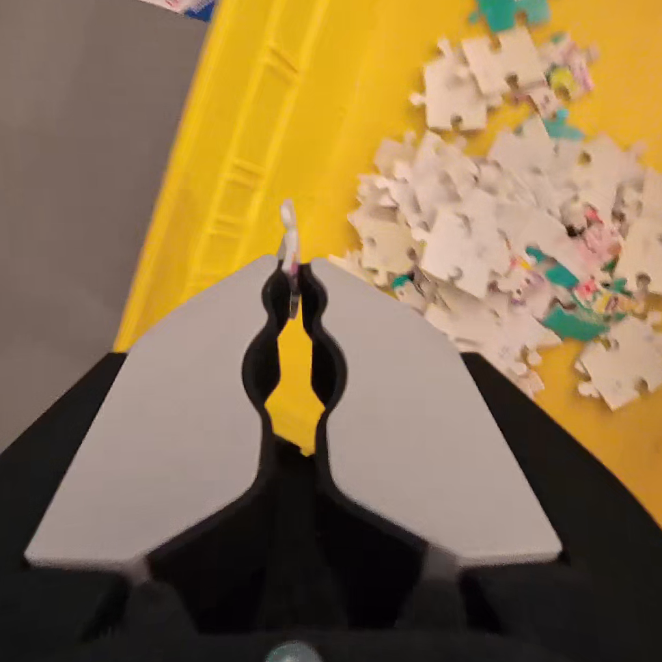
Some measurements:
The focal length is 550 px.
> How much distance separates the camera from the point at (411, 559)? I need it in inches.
2.7 in
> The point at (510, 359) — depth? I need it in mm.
239 mm
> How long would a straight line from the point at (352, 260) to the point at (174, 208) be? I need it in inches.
4.0 in
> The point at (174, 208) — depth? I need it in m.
0.196 m
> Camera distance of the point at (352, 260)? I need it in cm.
27.2 cm
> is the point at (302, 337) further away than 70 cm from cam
Nope
